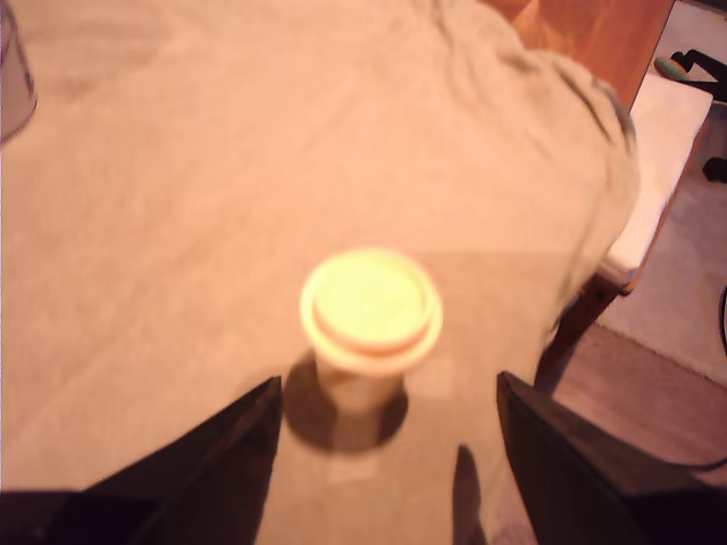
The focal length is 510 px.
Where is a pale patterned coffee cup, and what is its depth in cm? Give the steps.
Position in the image: (369, 301)
Endpoints: (313, 344), (441, 308)
Apparent size = √((441 − 313)² + (344 − 308)²) = 133 px
Actual size ≈ 3.4 cm
Distance = focal length × actual size ÷ apparent size = 510 × 3.4 ÷ 133 = 13.0 cm
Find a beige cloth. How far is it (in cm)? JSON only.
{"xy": [212, 147], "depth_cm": 21.2}
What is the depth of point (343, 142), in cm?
22.5
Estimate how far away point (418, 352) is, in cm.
12.3
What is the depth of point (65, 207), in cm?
18.3
